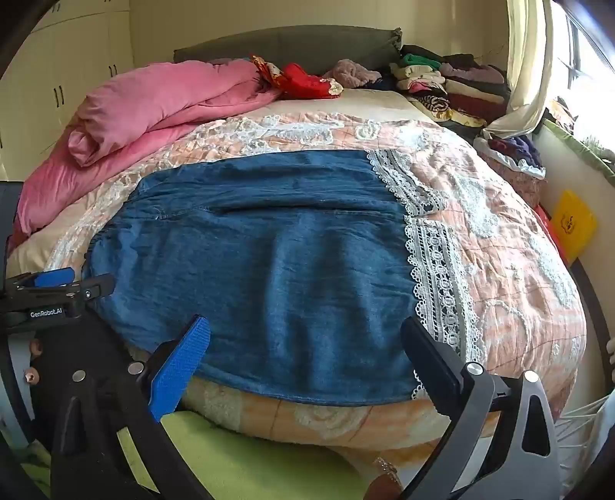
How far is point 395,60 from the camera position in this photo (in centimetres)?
139.2

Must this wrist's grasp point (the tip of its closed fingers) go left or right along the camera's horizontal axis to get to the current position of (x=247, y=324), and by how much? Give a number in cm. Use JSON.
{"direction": "left", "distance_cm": 5.3}

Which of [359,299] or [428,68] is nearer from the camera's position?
[359,299]

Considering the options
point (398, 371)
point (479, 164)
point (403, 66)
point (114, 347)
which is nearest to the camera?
point (398, 371)

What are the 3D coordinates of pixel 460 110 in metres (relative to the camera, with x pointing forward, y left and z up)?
(1.169, -1.101, 1.008)

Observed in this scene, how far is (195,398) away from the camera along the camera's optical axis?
0.19 m

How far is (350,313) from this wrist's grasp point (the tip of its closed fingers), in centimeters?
7.9

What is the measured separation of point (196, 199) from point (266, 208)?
11.9 centimetres

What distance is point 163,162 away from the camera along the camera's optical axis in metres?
0.42

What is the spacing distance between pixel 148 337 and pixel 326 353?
18.1 cm

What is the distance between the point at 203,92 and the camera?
62.2 centimetres

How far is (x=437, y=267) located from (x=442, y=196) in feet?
0.51

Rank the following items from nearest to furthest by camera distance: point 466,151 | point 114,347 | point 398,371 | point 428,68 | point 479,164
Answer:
point 398,371 → point 114,347 → point 479,164 → point 466,151 → point 428,68

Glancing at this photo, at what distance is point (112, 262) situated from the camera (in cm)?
23.2

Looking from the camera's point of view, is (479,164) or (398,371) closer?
(398,371)

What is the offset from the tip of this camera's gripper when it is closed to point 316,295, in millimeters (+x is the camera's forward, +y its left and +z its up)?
(81, -9, -2)

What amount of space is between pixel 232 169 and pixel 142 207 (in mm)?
160

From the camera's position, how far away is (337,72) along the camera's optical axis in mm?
1338

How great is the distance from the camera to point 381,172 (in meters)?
0.37

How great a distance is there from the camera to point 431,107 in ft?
3.94

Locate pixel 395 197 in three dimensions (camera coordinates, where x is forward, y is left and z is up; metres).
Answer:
(0.301, -0.124, 0.076)

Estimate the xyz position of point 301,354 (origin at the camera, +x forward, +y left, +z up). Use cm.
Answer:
(18.3, 0.3, -8.4)

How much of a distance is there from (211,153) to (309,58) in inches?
68.89

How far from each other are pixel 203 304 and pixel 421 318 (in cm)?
20.7

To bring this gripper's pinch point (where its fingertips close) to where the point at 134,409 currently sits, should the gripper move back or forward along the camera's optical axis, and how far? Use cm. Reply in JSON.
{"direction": "back", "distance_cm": 8.6}

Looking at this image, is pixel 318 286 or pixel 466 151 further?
pixel 466 151

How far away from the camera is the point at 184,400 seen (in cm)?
20.0
